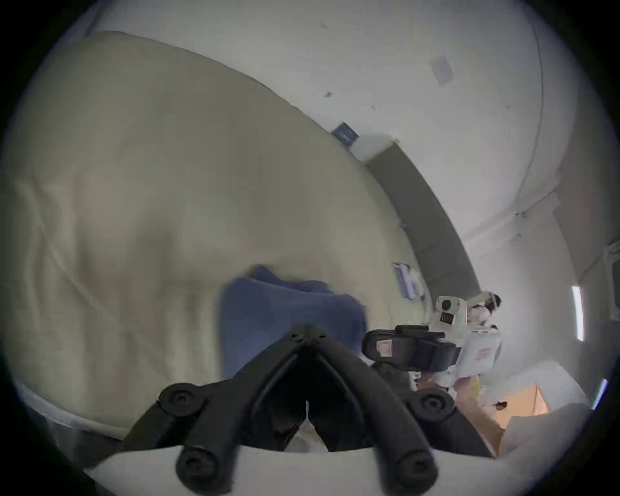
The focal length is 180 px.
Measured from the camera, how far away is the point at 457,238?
75.3 cm

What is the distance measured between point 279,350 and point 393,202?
3.778ft

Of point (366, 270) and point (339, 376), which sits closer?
point (339, 376)

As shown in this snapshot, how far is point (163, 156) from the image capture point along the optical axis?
0.177 m

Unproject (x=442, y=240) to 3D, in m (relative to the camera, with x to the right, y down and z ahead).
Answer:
(0.696, -0.045, 0.802)

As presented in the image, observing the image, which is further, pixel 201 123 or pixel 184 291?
pixel 201 123

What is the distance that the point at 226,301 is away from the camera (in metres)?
0.175

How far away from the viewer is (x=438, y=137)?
3.730 ft

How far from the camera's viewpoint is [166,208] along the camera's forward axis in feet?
0.539

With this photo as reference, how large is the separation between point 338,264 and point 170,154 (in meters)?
0.355

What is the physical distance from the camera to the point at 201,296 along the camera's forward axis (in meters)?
0.160

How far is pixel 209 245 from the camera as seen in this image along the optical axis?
0.625 ft

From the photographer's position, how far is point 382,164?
3.780 ft

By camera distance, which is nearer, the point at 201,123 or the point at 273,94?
the point at 201,123

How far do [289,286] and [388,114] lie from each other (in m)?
1.351

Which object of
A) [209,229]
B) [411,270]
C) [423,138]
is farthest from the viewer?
[423,138]

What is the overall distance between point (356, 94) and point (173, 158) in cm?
114.0

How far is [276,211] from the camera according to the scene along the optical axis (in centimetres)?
30.0

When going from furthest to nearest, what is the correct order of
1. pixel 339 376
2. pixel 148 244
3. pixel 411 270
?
pixel 411 270
pixel 148 244
pixel 339 376

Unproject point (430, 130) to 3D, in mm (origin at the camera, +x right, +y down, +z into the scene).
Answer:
(982, -972, 1081)

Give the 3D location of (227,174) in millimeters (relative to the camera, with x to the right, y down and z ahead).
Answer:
(-129, -117, 253)

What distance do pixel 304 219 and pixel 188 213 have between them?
210 millimetres

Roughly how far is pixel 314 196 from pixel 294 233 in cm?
15.1
